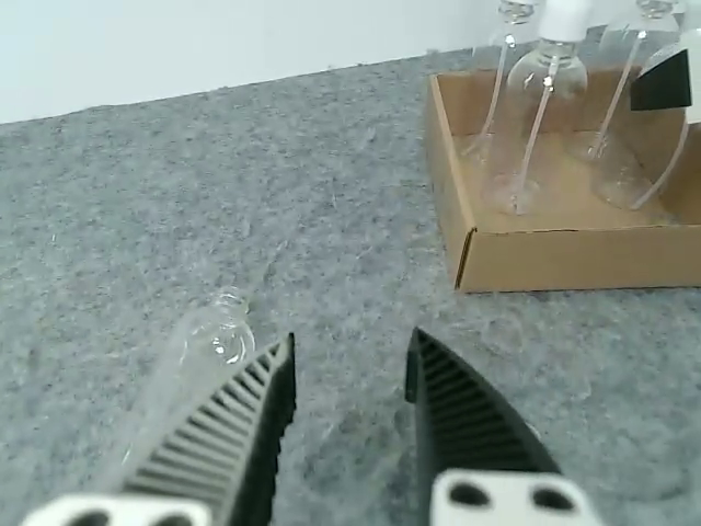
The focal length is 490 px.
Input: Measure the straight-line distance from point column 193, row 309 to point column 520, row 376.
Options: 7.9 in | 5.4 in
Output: 7.9 in
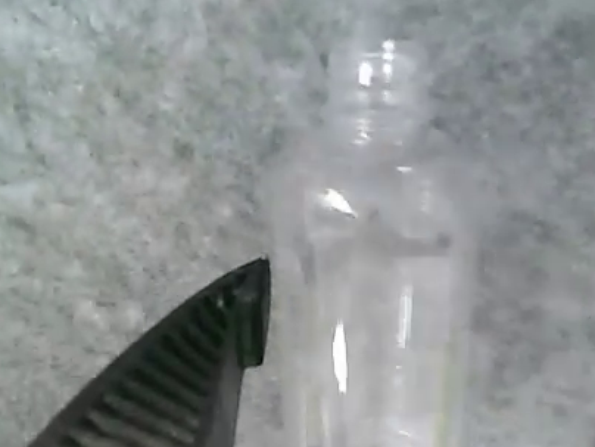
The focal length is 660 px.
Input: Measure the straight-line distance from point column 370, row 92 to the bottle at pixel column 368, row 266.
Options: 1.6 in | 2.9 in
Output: 1.6 in
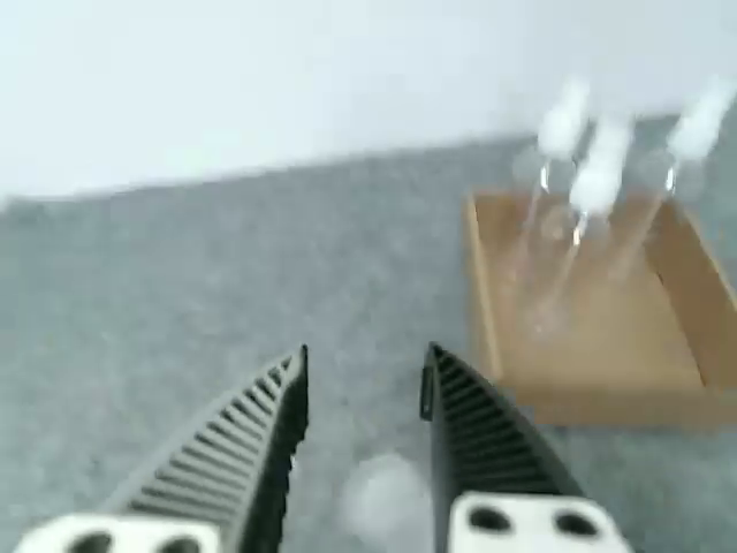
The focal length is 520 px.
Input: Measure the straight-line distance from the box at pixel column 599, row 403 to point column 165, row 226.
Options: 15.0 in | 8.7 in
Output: 15.0 in
